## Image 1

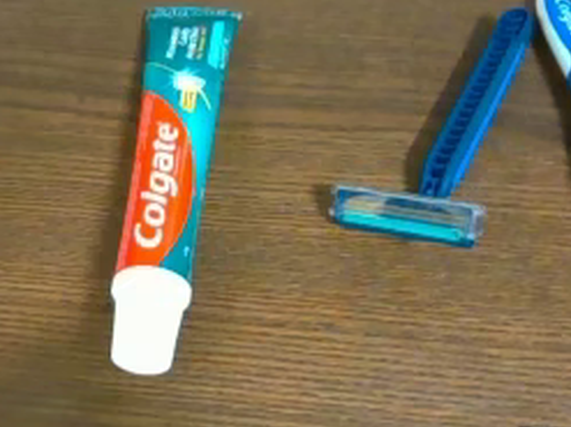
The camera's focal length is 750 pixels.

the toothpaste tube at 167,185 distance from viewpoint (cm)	21.5
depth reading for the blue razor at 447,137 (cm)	26.0
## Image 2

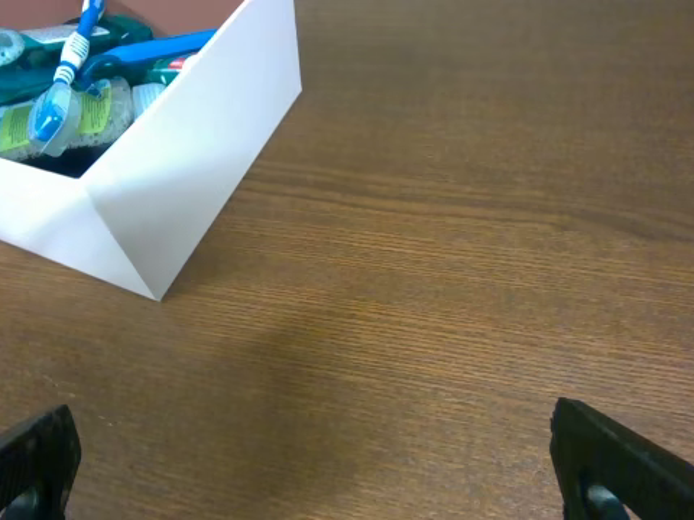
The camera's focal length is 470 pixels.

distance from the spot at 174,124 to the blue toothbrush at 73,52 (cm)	11.9
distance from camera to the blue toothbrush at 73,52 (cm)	26.3
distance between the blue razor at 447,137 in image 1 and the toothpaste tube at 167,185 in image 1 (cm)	9.7
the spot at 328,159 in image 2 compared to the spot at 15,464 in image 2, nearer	spot at 15,464 in image 2
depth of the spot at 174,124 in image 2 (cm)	20.7
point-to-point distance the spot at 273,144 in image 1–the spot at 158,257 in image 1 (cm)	6.9
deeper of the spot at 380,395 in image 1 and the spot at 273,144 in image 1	spot at 273,144 in image 1
